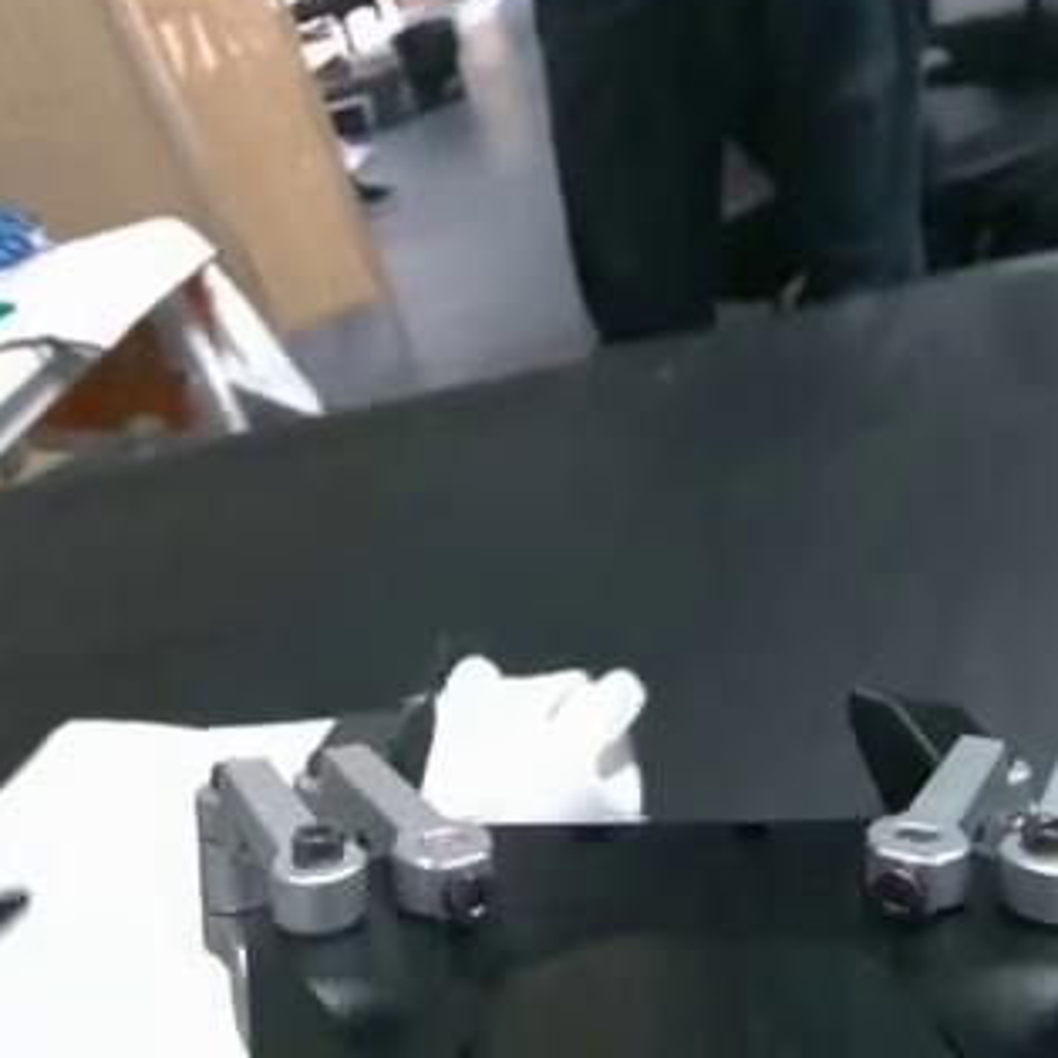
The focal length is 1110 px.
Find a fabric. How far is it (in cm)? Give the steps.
Position in the image: (726, 38)
Opposite edges: (555, 127), (915, 77)
Size in the image = sqrt((915 - 555)^2 + (127 - 77)^2) = 363 px
Physical size: about 35.3 cm
Depth = focal length * physical size / size in the image = 1110 * 35.3 / 363 = 107.9 cm
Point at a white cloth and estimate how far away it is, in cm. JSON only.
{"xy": [96, 982], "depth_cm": 37.3}
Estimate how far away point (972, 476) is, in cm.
47.1
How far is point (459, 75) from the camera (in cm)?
528.3
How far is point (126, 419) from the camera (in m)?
1.433
